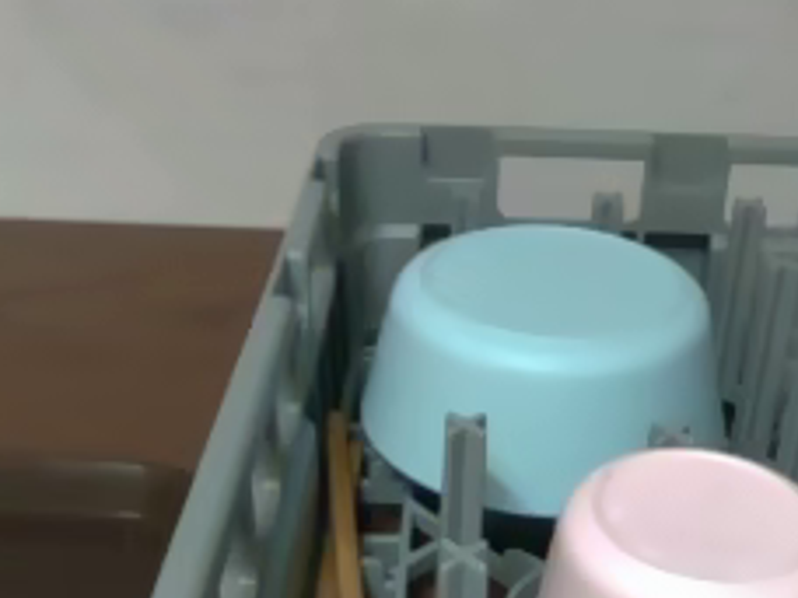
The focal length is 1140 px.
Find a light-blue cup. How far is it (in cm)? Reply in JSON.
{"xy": [551, 316], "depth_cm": 32.9}
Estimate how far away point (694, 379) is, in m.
0.334
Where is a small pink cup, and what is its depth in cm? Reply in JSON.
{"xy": [691, 596], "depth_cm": 20.8}
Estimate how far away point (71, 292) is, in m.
0.549
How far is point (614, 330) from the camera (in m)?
0.325
